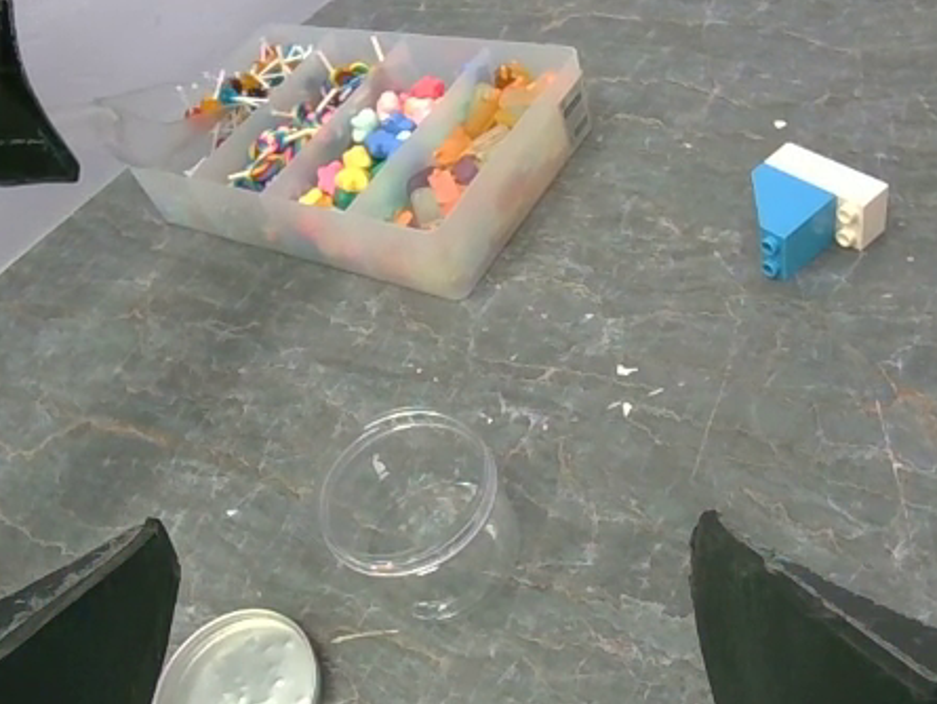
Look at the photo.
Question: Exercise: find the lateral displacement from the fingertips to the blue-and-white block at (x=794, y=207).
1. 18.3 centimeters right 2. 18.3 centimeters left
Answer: 1

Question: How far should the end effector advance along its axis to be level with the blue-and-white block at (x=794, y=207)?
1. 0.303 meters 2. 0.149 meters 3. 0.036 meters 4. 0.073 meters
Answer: 1

